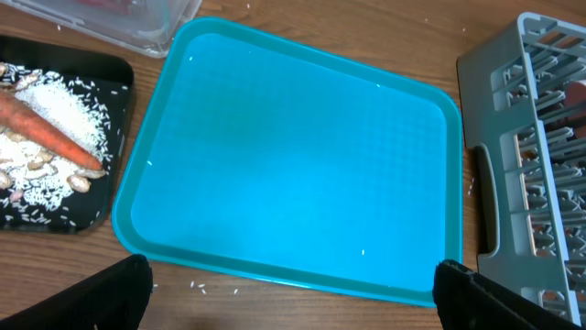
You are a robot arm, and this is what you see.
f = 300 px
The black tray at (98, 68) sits 13.6 inches from the gripper's fingertips.
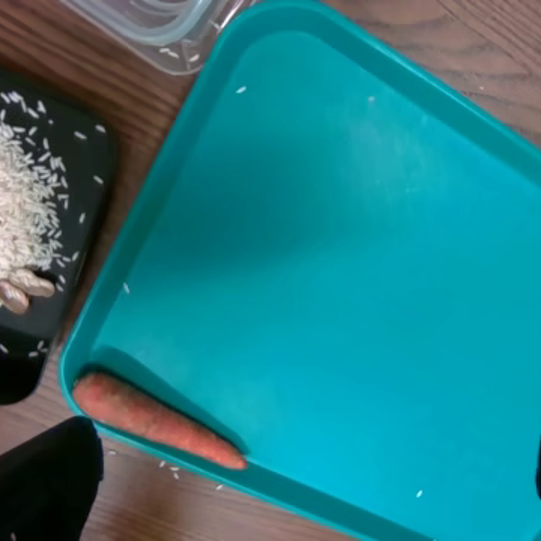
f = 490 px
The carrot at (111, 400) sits 10.0 inches from the gripper's fingertips.
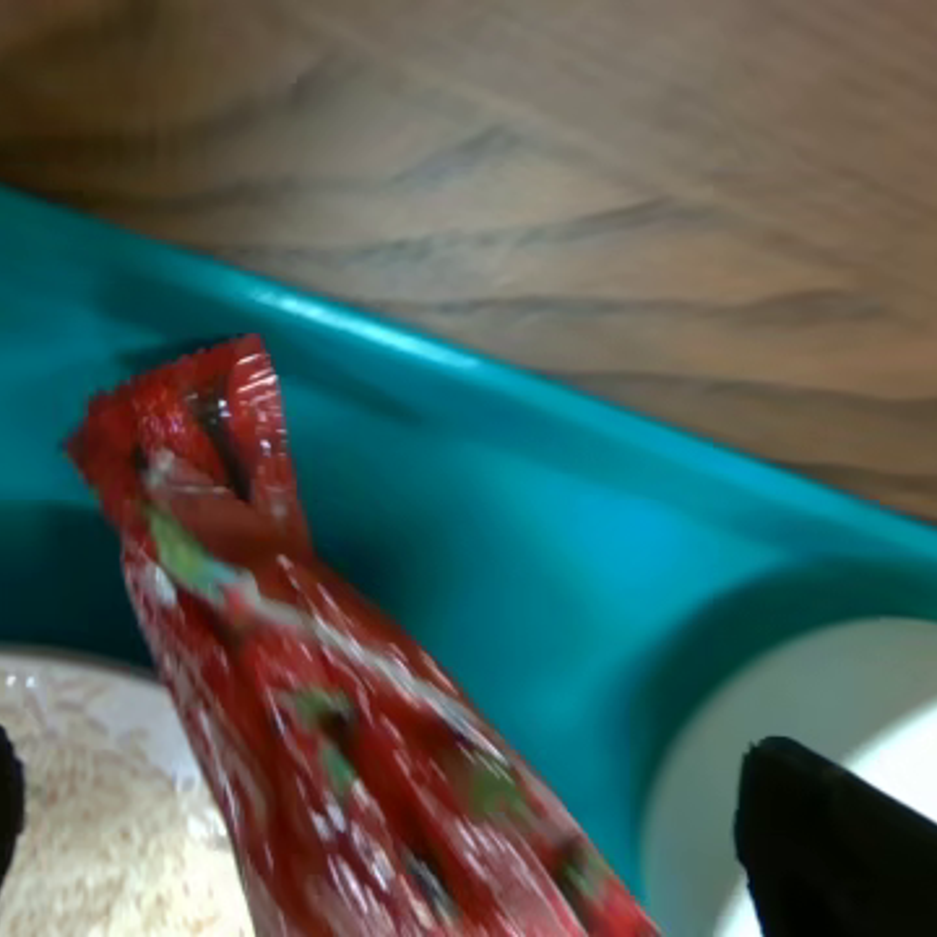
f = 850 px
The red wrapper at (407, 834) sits 1.1 inches from the gripper's fingertips.
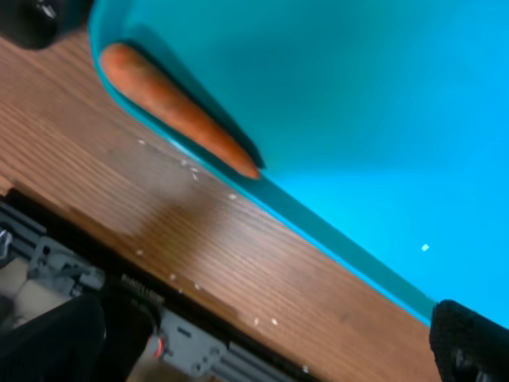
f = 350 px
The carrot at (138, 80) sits 7.0 inches from the gripper's fingertips.
